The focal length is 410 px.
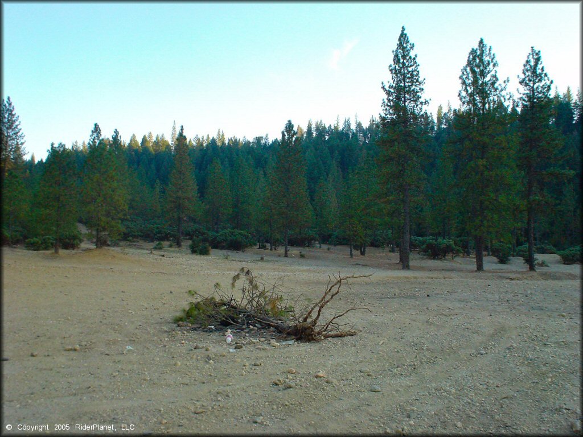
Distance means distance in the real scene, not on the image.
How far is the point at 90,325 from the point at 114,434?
4.25m

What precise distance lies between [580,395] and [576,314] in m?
6.21

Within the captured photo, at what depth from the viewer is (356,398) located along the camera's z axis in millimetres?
4879

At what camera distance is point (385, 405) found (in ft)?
15.4

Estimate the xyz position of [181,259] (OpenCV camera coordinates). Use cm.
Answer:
(-661, 249, 2453)

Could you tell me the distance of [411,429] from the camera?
13.7 feet

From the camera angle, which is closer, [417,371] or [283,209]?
[417,371]

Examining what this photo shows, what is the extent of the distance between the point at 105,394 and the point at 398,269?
74.6 feet

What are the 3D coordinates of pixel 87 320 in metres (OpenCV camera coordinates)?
(-3.90, 1.94, 7.78)

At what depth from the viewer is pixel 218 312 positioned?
8430mm

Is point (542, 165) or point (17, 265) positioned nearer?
point (17, 265)

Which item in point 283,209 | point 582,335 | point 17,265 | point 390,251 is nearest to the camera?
point 582,335

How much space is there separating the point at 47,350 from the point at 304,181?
31.7 m

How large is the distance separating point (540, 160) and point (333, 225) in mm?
30791

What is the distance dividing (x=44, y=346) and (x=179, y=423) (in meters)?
3.29

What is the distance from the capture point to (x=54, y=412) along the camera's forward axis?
159 inches

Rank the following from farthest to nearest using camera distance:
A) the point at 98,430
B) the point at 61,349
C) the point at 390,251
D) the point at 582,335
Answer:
the point at 390,251 > the point at 582,335 > the point at 61,349 > the point at 98,430

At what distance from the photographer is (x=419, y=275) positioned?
19453 millimetres

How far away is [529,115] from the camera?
23.9 m

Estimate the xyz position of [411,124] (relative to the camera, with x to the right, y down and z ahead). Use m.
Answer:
(7.72, -6.07, 26.23)

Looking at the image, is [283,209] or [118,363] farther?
[283,209]

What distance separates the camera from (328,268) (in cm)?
2350

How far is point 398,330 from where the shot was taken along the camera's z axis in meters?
8.29
